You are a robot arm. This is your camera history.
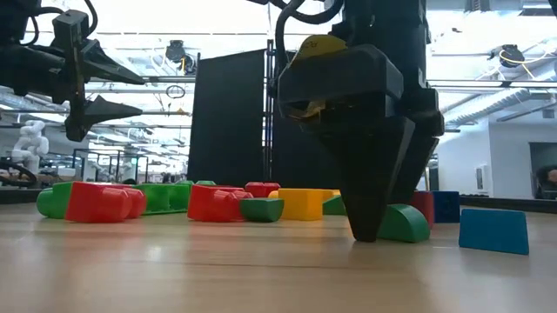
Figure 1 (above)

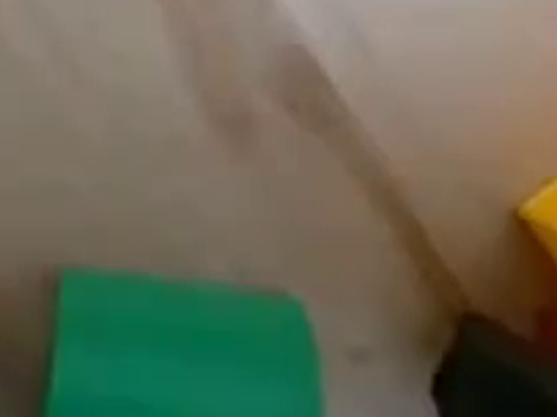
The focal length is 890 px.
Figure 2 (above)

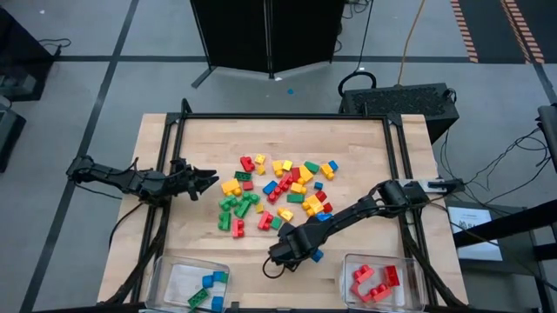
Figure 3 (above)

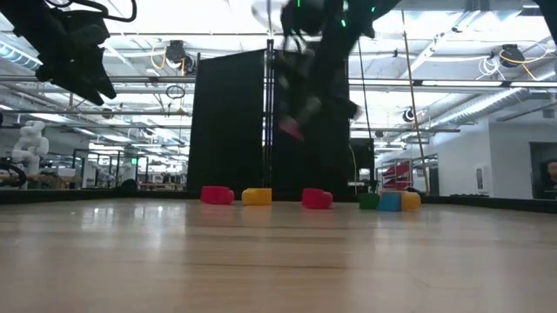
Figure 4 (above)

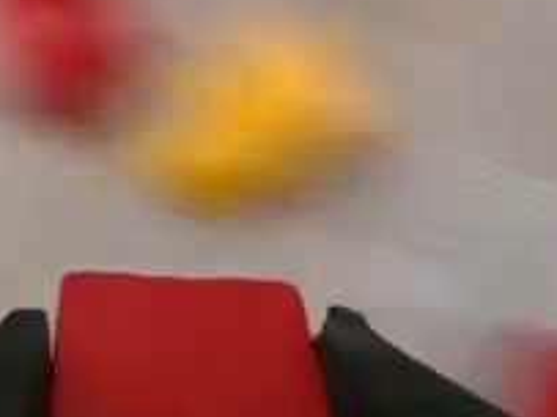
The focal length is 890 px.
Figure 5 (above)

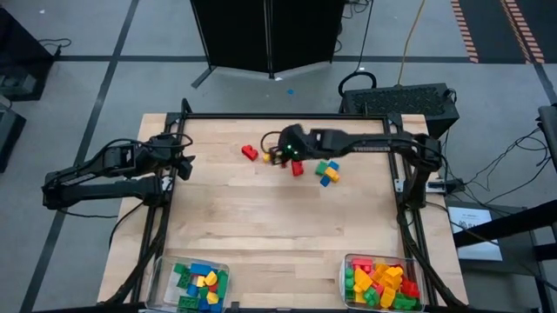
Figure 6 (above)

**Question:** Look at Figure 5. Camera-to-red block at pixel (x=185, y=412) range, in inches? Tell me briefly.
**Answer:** I'd estimate 3.5 inches.

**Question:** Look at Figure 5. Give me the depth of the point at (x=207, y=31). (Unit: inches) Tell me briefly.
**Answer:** Estimated at 10.6 inches.

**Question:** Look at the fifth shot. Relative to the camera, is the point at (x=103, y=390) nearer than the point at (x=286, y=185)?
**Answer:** yes

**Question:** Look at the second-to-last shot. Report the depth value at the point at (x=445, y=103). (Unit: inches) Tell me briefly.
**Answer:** Approximately 9.9 inches.

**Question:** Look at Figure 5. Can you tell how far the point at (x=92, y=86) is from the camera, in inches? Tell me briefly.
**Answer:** Roughly 10.5 inches.

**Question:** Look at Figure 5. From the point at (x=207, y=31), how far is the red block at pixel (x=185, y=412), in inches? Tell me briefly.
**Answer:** About 7.7 inches.

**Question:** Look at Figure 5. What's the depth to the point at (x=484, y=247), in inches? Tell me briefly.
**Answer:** The depth is 9.6 inches.

